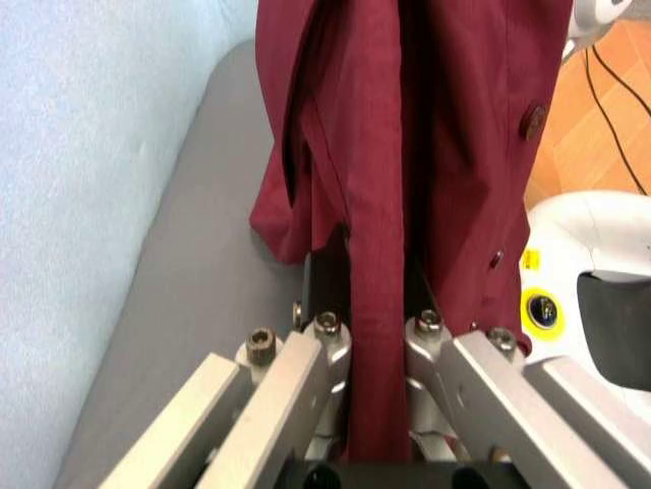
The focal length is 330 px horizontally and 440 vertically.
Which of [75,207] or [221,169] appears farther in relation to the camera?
[221,169]

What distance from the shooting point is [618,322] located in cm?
62.4

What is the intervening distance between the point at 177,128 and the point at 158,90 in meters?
0.065

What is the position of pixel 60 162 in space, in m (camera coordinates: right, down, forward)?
(-0.317, -0.077, 0.396)

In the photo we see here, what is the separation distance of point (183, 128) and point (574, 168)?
1160mm

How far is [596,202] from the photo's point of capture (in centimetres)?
71.9

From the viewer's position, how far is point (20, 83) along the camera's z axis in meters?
0.355

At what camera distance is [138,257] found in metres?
0.533

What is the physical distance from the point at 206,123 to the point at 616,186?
121.2 centimetres

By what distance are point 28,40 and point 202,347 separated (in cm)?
33.5

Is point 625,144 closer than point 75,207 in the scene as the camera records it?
No

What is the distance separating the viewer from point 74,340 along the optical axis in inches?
17.03

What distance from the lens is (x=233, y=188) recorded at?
1.884 feet

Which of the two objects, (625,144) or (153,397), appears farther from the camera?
(625,144)

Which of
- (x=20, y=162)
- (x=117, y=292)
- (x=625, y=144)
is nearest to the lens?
(x=20, y=162)

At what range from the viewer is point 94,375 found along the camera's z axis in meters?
0.467

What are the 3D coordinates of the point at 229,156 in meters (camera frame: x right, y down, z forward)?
(-0.171, -0.124, 0.606)

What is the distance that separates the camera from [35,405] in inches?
15.33

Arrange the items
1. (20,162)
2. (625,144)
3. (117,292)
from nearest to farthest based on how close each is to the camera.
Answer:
(20,162), (117,292), (625,144)

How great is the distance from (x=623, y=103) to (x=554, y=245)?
85.6cm

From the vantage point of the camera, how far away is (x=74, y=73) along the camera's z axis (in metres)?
0.411

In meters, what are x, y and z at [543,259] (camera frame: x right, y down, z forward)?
(0.446, 0.019, 0.662)

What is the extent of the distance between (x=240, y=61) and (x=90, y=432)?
0.580m
